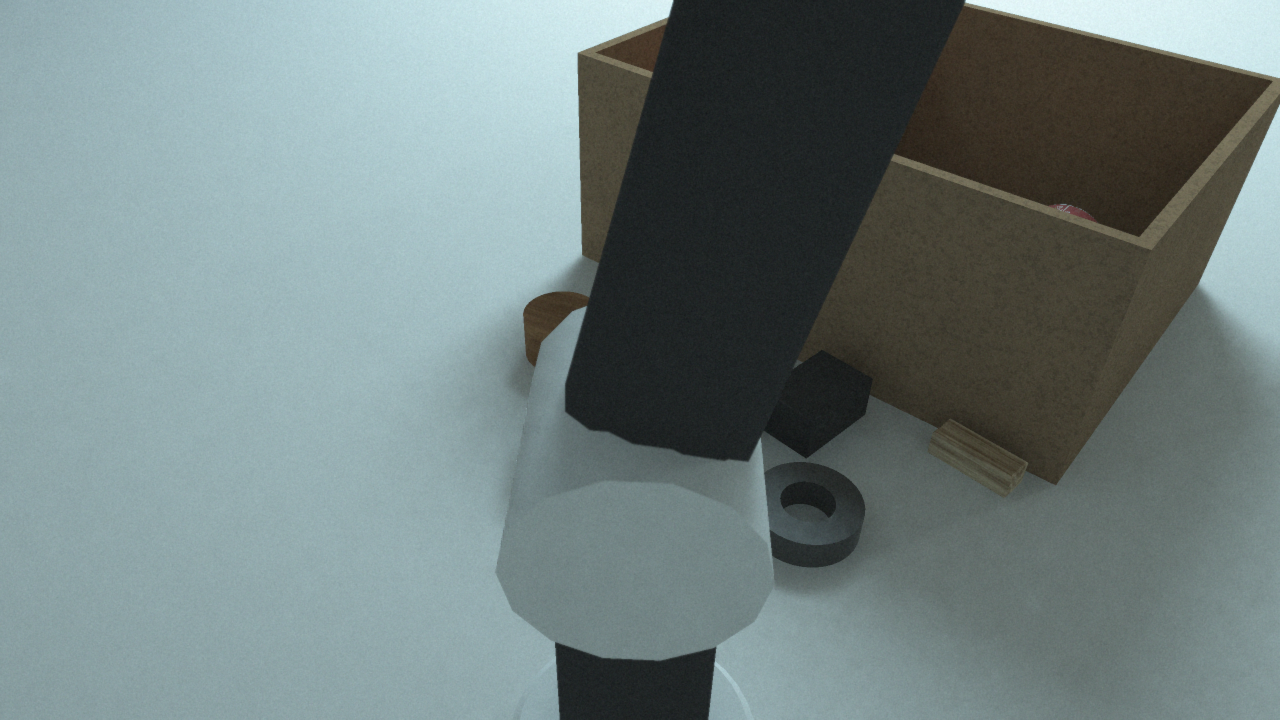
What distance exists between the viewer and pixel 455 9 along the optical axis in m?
1.262

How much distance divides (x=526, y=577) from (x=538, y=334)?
1.235 ft

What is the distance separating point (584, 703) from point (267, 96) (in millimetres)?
874

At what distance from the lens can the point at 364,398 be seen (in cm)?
64.6

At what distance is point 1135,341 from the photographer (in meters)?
0.602

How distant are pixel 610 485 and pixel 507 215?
0.611 m

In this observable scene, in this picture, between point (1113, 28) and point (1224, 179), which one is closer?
point (1224, 179)

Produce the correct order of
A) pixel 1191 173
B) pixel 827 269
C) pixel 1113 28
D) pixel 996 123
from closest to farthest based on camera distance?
pixel 827 269, pixel 1191 173, pixel 996 123, pixel 1113 28

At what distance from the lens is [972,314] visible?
57.5cm

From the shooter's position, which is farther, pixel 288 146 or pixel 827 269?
pixel 288 146

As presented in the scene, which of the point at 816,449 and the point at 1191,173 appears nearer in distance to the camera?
the point at 816,449

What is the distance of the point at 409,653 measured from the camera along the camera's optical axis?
49.1 centimetres

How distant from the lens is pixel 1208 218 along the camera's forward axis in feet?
2.071

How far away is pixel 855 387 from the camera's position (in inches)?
24.16

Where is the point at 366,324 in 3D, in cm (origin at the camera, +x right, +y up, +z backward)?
(-20.3, 2.6, -71.2)

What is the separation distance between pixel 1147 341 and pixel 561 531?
21.05 inches

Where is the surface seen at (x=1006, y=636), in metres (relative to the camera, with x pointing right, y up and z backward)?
(0.193, -0.146, -0.505)

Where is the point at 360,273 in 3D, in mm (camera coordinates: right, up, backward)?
(-223, 69, -766)

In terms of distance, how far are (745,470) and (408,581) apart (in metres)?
0.300

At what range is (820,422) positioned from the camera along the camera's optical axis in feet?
1.956

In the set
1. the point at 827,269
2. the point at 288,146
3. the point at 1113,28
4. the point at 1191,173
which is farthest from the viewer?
the point at 1113,28

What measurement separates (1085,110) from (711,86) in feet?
2.155

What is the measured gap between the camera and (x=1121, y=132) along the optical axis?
0.751 metres
